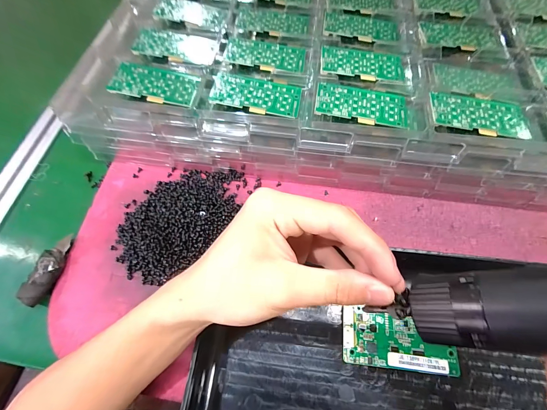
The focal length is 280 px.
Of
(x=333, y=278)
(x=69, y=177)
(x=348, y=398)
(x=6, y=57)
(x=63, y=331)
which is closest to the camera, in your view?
(x=333, y=278)

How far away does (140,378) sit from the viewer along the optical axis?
0.191 m

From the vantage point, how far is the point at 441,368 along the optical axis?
23.1cm

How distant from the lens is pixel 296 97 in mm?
300

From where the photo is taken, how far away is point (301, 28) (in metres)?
0.357

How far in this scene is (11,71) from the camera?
1.135 metres

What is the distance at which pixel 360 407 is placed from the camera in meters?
0.225

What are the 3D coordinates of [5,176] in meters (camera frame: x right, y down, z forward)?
(-0.336, -0.036, 0.346)

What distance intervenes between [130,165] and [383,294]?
309mm

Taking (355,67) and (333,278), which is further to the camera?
(355,67)

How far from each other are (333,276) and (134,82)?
0.292 meters

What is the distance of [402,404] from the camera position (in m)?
0.226

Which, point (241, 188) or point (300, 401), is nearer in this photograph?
point (300, 401)

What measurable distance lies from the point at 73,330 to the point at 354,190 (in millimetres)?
318

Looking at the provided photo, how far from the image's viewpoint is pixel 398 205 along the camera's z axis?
30.9cm

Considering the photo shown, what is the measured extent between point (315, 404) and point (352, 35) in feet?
1.308

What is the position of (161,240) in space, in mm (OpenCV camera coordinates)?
(-114, 36, 282)

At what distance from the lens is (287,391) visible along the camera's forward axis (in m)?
0.233

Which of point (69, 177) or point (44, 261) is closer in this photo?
point (44, 261)

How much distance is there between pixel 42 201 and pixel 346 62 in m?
0.387

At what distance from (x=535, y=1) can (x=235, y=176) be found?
468mm

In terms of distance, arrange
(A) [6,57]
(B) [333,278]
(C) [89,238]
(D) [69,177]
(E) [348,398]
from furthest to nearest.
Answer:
(A) [6,57]
(D) [69,177]
(C) [89,238]
(E) [348,398]
(B) [333,278]

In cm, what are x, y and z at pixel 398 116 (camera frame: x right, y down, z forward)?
(13.0, -9.2, 28.5)
